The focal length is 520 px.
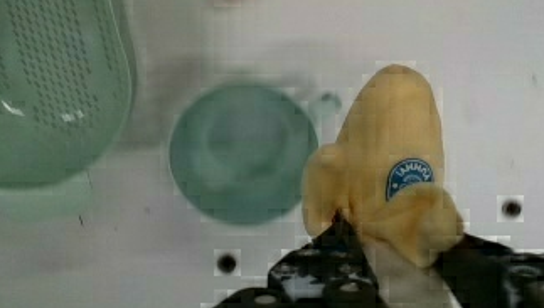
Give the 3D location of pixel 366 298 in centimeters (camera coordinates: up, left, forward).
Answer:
(-3.0, -2.0, 10.8)

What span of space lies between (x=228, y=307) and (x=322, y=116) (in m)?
0.364

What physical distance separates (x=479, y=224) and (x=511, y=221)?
0.027 m

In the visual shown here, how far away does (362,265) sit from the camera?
127 mm

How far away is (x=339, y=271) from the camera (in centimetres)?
12.3

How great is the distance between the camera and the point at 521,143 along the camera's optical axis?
44.6cm

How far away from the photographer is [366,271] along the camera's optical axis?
12.4cm

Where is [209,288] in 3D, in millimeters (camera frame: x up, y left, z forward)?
(-119, 55, 462)

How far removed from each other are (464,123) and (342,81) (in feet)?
0.371

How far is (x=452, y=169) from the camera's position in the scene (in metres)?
0.452

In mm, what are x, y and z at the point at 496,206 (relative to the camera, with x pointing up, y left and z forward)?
(-45, -194, 444)

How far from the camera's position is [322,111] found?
1.509ft

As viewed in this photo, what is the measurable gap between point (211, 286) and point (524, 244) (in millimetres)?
273

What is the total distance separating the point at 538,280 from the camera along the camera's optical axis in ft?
0.394

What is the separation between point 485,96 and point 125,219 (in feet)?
1.120

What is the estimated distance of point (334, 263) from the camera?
0.423ft

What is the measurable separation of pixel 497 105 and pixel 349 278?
0.385 meters

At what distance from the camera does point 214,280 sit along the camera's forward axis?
18.20 inches
